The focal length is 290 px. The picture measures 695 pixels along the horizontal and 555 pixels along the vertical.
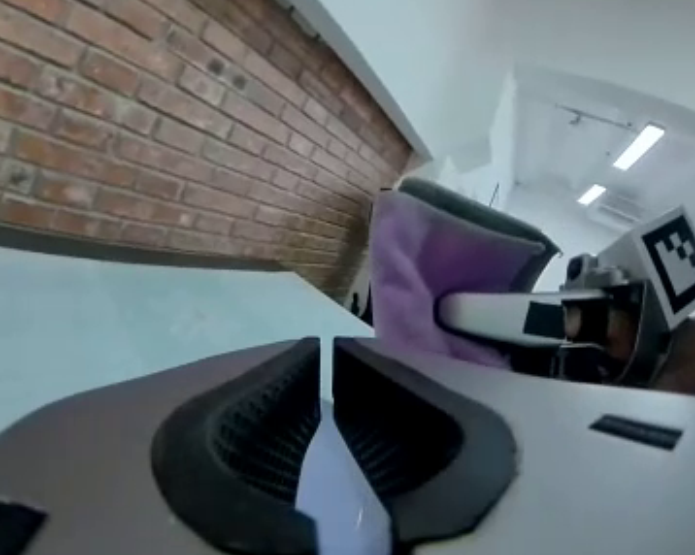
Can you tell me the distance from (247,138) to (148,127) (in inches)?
10.07

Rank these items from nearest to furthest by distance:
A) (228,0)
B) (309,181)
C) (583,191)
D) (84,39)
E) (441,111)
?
1. (84,39)
2. (228,0)
3. (309,181)
4. (441,111)
5. (583,191)

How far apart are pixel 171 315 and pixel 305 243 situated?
0.670 meters

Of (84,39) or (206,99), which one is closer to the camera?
(84,39)

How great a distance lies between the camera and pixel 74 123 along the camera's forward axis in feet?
1.113

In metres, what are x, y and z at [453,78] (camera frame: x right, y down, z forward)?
(0.516, -0.886, 1.101)

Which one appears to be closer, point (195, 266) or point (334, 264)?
point (195, 266)

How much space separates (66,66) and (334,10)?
1.857 feet

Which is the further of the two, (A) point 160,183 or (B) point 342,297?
(B) point 342,297

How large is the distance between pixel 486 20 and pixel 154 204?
1.795 meters

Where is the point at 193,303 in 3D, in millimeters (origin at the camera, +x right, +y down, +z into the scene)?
(-281, 59, 510)

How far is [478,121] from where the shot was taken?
4.106ft

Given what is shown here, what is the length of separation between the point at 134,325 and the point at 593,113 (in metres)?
3.923

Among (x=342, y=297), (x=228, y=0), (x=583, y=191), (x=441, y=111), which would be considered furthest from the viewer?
(x=583, y=191)

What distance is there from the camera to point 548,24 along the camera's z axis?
1.056m

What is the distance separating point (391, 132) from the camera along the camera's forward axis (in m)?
1.178

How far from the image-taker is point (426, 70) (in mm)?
896

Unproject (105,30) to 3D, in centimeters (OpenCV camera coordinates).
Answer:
(-42.1, -39.4, 28.1)

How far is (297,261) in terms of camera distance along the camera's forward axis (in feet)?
3.562

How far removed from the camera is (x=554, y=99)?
7.885 ft

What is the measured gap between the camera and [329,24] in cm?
51.3

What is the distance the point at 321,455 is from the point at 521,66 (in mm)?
1873

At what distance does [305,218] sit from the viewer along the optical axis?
1.001 metres
